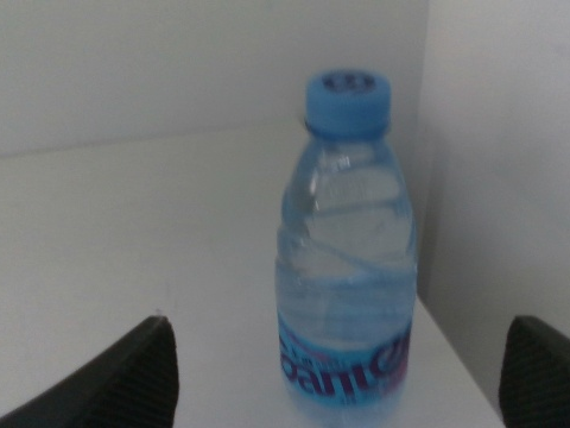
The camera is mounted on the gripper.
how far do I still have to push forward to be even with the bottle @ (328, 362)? 9.7 cm.
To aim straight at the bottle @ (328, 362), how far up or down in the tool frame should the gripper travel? Down 6.8 cm.
